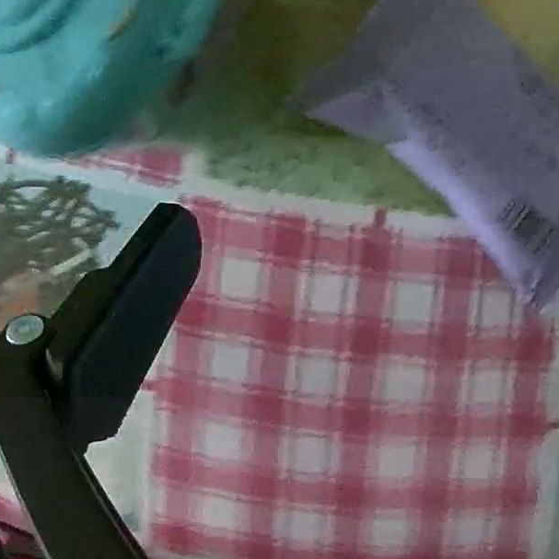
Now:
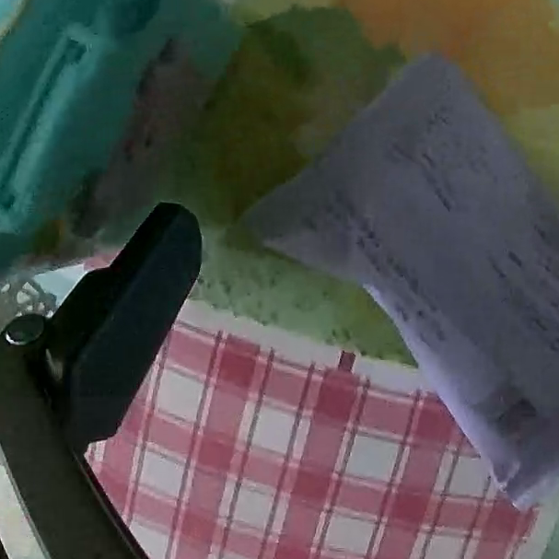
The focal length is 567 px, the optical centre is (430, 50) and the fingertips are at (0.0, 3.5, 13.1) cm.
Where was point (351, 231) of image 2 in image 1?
[383, 85]
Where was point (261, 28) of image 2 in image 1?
out of view
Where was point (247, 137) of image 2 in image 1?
[282, 41]
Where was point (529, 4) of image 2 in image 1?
out of view
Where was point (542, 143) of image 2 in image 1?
[509, 22]
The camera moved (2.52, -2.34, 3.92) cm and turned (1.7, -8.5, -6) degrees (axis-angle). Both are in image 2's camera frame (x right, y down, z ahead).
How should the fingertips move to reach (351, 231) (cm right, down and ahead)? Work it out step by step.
Same point in image 1: (383, 85)
Lens distortion: small
With the camera's turn undone = (383, 85) rotated by (-1.7, 8.5, 6) degrees = (463, 101)
Parallax in y = 101 - 231 = -130 px
Pixels from centre = 101 - 50 = 51 px
Depth = (focal length * move down - pixels from centre * move ahead) / parallax = (567 * (-2.34) - 51 * 3.92) / (-130) = (-1326.78 - 199.92) / (-130) = -1526.7 / (-130) = 11.7 cm
Right of the camera = (x - centre x) * depth / focal length = (351 - 430) * 11.7 / 567 = -1.6 cm
Down from the camera = (y - centre y) * depth / focal length = (231 - 50) * 11.7 / 567 = 3.7 cm
From the fingertips = (right, down, depth) - fingertips = (-1.6, 3.7, 11.7) - (0.0, 3.5, 13.1) = (-1.6, 0.2, -1.4) cm
Would closing now pinch that exact spot? yes
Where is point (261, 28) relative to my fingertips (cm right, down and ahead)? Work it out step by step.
Same point in image 1: out of view, so can't triangulate
Depth by eye ~ 14.5 cm
Right of the camera ~ -4.5 cm
Down from the camera ~ -0.6 cm
From the fingertips = (right, down, depth) - fingertips = (-4.5, -0.6, 14.5) - (0.0, 3.5, 13.1) = (-4.5, -4.1, 1.4) cm
Would closing now pinch that exact spot? no
